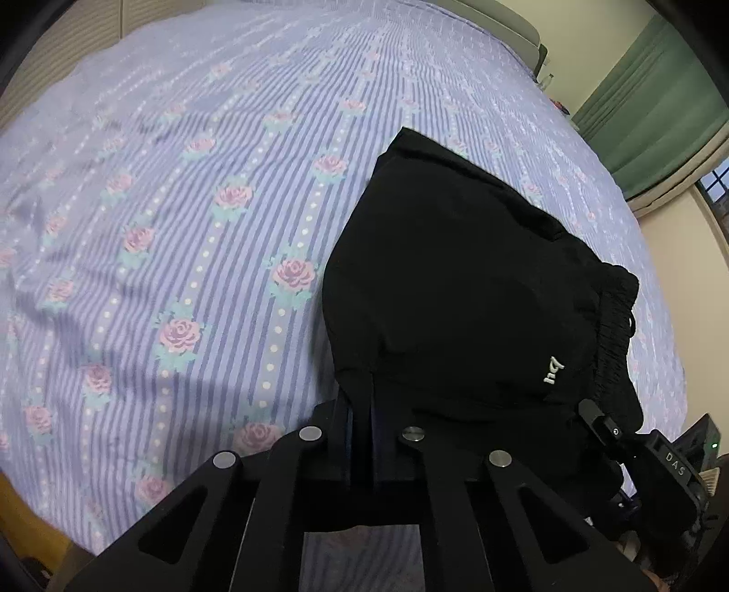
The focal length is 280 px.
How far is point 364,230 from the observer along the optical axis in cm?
14.7

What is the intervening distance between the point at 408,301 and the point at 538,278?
0.102m

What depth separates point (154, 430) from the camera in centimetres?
10.0

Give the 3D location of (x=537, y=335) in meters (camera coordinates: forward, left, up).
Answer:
(0.144, -0.106, -0.016)

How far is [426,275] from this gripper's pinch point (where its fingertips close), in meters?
0.063

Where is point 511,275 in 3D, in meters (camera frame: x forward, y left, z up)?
(0.153, -0.092, 0.021)

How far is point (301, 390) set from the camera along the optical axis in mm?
128

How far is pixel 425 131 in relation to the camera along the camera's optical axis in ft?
0.712

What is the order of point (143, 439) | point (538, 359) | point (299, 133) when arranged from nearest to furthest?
point (143, 439) → point (538, 359) → point (299, 133)

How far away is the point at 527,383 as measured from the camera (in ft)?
0.443

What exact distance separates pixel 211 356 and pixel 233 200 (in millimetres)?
94

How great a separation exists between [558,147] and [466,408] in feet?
1.794

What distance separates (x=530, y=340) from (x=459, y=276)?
59 millimetres

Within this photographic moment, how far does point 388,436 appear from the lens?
2.95 inches

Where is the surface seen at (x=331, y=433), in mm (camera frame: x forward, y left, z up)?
(76, 9, -37)

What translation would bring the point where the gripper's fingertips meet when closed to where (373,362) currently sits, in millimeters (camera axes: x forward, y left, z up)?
(-10, -5, 11)

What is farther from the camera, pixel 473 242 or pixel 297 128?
pixel 297 128

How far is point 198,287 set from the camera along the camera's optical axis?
12.8 centimetres

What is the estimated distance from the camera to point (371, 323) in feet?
0.417

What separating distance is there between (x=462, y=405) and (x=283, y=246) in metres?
0.128

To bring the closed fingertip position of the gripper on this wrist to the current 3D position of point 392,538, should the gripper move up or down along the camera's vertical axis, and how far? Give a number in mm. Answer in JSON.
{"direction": "down", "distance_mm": 92}

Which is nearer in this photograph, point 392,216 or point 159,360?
point 159,360

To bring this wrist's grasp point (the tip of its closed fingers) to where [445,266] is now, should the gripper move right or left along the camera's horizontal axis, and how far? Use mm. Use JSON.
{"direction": "right", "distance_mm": 46}

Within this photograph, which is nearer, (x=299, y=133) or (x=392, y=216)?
(x=392, y=216)

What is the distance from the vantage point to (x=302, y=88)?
0.651ft

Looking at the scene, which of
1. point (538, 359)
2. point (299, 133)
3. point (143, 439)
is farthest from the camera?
point (299, 133)

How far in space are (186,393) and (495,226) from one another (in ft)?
0.676
